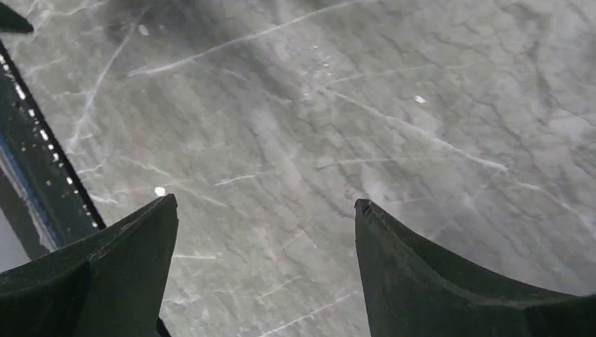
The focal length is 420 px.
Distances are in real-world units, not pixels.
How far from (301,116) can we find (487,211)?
0.099m

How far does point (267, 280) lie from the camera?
263mm

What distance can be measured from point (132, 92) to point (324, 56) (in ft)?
0.457

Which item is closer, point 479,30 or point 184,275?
point 479,30

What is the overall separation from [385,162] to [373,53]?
52mm

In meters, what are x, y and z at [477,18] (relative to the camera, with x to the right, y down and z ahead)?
(0.073, -0.061, 0.174)

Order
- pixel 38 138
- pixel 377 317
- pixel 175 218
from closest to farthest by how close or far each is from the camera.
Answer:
pixel 377 317, pixel 175 218, pixel 38 138

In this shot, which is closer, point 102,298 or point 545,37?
point 102,298

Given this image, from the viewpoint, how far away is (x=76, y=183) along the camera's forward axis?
0.328 meters

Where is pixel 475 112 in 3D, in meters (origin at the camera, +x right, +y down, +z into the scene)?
(0.076, -0.024, 0.184)

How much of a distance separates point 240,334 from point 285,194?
0.113m

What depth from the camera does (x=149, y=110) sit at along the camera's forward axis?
271mm

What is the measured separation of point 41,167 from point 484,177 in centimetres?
33.4

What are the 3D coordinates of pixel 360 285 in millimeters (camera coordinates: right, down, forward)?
(34, 64, 234)

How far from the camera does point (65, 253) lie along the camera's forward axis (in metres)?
0.093

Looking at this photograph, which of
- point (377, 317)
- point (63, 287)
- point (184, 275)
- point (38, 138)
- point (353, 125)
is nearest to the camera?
point (63, 287)

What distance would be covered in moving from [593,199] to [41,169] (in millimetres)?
374

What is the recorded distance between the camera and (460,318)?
62mm

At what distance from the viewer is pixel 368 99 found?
0.204 meters

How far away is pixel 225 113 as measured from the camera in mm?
243

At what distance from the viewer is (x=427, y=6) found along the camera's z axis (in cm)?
18.1

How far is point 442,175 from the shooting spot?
198 millimetres

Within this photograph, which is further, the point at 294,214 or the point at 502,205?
the point at 294,214
